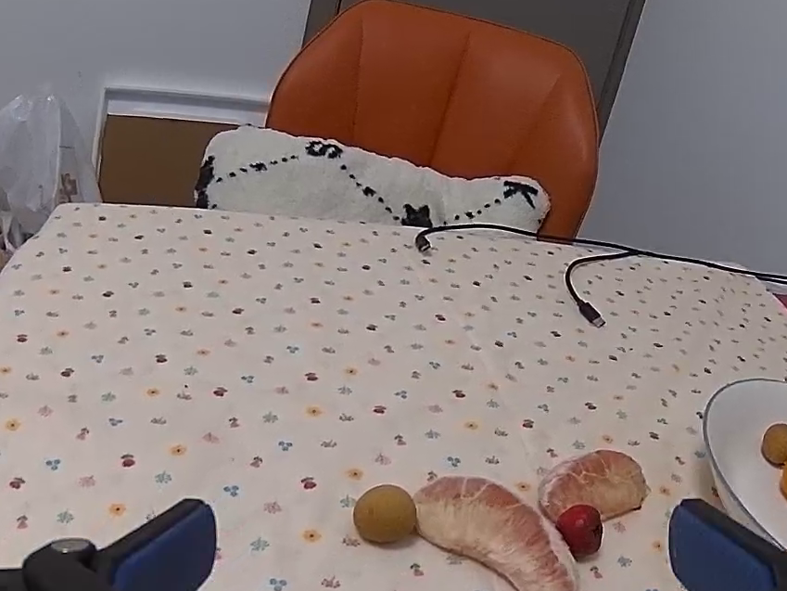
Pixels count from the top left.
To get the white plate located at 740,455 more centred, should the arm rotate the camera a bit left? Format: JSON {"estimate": "no"}
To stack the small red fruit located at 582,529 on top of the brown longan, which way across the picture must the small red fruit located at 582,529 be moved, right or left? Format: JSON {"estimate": "left"}
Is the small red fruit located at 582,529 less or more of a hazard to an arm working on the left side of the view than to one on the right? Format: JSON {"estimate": "less"}
